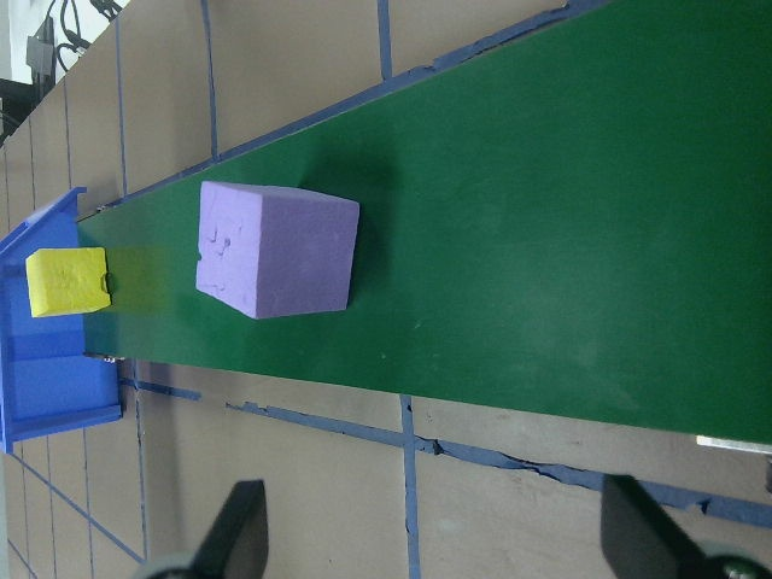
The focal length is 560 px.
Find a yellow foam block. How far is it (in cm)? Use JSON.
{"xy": [65, 278], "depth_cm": 55.3}
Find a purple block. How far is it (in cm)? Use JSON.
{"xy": [274, 244], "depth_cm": 26.5}
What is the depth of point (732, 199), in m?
0.173
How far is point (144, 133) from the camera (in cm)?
67.0
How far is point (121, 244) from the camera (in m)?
0.544
